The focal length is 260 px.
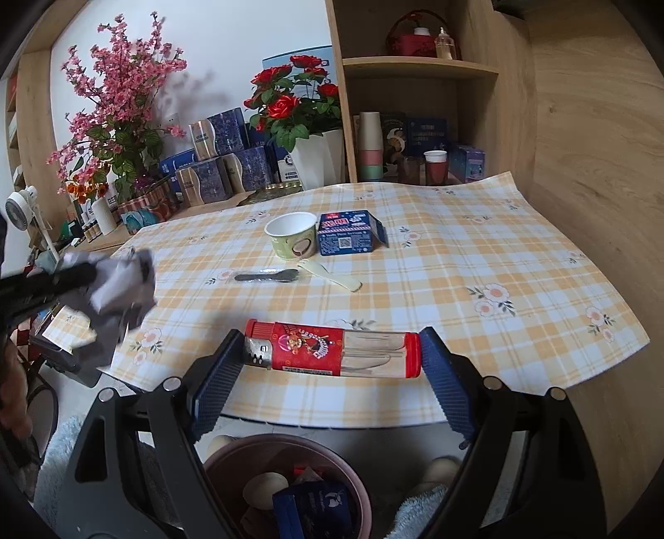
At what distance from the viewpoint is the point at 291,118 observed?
0.551 meters

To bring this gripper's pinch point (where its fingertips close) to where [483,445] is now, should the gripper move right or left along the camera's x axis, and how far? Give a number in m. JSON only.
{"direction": "right", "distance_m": 0.036}

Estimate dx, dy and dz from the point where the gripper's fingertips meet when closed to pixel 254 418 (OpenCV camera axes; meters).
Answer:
(-0.073, 0.103, 0.068)

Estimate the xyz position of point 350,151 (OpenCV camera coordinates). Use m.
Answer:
(0.045, -0.286, 0.598)

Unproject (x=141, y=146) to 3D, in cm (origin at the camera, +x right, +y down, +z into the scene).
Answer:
(-89.8, -56.3, 85.3)

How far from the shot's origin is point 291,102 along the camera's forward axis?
49.9cm

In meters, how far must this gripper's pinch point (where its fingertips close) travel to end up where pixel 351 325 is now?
0.156

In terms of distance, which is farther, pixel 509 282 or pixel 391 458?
pixel 391 458

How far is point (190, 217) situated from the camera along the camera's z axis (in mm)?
696

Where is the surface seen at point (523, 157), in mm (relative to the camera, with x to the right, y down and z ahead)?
(535, -304, 519)

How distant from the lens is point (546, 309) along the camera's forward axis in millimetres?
240

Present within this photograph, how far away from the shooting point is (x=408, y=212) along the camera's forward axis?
49.6 centimetres

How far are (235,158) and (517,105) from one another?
0.932m

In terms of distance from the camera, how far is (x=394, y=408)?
0.192 meters

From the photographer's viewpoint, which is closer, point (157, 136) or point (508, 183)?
point (508, 183)

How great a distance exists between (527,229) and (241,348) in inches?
21.33

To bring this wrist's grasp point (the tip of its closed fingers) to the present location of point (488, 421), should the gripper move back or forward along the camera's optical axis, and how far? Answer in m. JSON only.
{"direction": "back", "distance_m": 0.079}

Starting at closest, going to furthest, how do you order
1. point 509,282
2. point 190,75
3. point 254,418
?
point 254,418, point 509,282, point 190,75

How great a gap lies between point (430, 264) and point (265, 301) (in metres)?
0.239

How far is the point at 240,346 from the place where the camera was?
106mm

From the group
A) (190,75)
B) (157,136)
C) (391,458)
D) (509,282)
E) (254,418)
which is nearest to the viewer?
(254,418)

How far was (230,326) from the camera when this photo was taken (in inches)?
11.87

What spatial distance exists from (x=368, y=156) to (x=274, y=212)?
0.291 metres

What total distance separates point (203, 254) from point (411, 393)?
0.454m

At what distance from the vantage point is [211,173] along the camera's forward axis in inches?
32.41

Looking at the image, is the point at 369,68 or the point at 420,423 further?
the point at 369,68

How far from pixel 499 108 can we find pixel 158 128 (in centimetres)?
135.4
